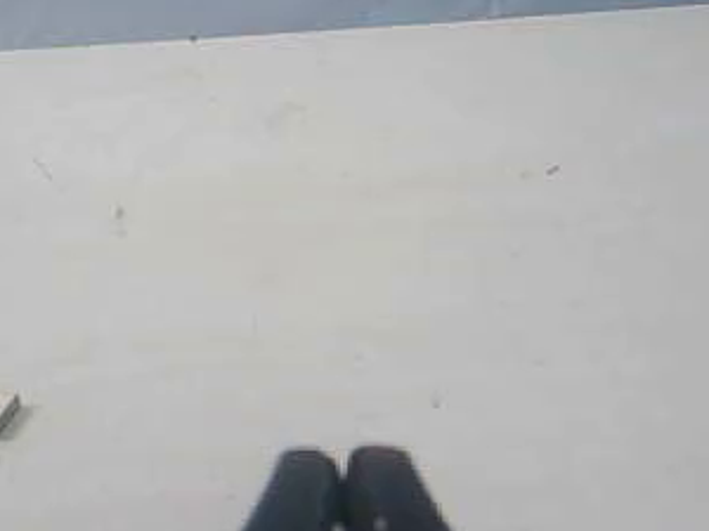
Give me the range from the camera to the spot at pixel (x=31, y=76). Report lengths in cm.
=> 64.2cm
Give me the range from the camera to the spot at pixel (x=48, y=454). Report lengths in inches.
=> 15.8in
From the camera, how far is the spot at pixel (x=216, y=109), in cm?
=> 60.4cm
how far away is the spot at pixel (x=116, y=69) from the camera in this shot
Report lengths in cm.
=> 64.7cm
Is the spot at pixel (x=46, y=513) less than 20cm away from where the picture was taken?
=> No
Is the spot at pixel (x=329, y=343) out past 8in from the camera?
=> Yes
